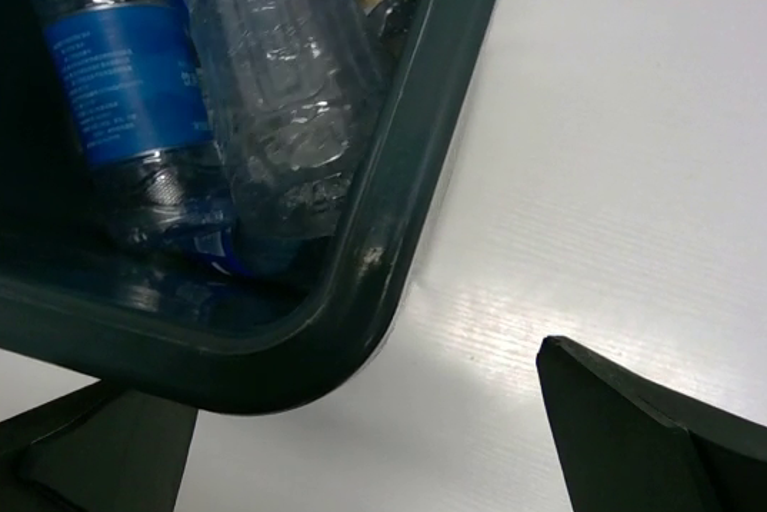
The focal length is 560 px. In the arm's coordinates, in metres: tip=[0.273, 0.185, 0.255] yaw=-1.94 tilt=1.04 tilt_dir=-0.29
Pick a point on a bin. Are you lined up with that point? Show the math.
Bin: at (276, 343)
Going straight down, the gripper lands at: (369, 347)
Gap right in the picture ≈ -0.003 m
Gap up in the picture ≈ -0.002 m
Picture right, in the arm's axes = (cos(yaw), sin(yaw)) = (cos(-1.94), sin(-1.94)) = (-0.361, -0.933)
Picture up, in the arm's axes = (-sin(yaw), cos(yaw)) = (0.933, -0.361)
Move = gap right * picture right + gap up * picture up = -0.003 * (-0.361, -0.933) + (-0.002) * (0.933, -0.361) = (-0.001, 0.004) m
New position = tip + move = (0.273, 0.185) + (-0.001, 0.004) = (0.272, 0.189) m
Distance to move = sqrt((-0.001)^2 + 0.004^2) = 0.004 m
Lined up (within 0.02 m)? 0.004 < 0.02, so yes
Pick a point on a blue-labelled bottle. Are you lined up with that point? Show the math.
Blue-labelled bottle: at (117, 40)
Going straight down, the gripper lands at: (369, 347)
Gap right in the picture ≈ -0.124 m
Gap up in the picture ≈ 0.141 m
Picture right, in the arm's axes = (cos(yaw), sin(yaw)) = (cos(-1.94), sin(-1.94)) = (-0.361, -0.933)
Picture up, in the arm's axes = (-sin(yaw), cos(yaw)) = (0.933, -0.361)
Move = gap right * picture right + gap up * picture up = -0.124 * (-0.361, -0.933) + 0.141 * (0.933, -0.361) = (0.176, 0.065) m
New position = tip + move = (0.273, 0.185) + (0.176, 0.065) = (0.449, 0.250) m
Distance to move = sqrt(0.176^2 + 0.065^2) = 0.188 m
Lined up (within 0.02 m)? 0.188 >= 0.02, so no
